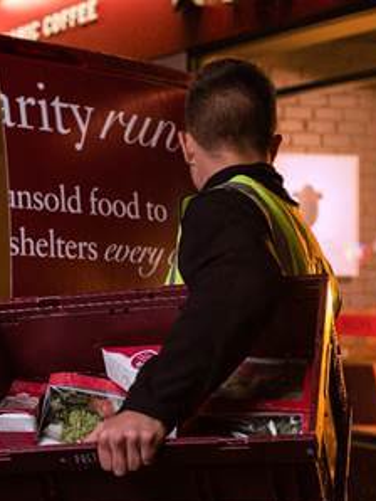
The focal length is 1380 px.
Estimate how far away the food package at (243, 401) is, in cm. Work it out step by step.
Endpoints: (187, 422), (304, 424)
True size ≈ 24.6 cm
Size in pixels = sqrt((304 - 187)^2 + (424 - 422)^2) = 117 px
Depth = focal length * true size / size in pixels = 1380 * 24.6 / 117 = 290.2 cm
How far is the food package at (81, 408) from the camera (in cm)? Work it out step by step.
Endpoints: (42, 407), (120, 407)
True size ≈ 17.3 cm
Size in pixels = 120 - 42 = 78 px
Depth = focal length * true size / size in pixels = 1380 * 17.3 / 78 = 306.1 cm
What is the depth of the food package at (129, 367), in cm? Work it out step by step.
Endpoints: (101, 350), (159, 350)
True size ≈ 13.2 cm
Size in pixels = 159 - 101 = 58 px
Depth = focal length * true size / size in pixels = 1380 * 13.2 / 58 = 314.1 cm
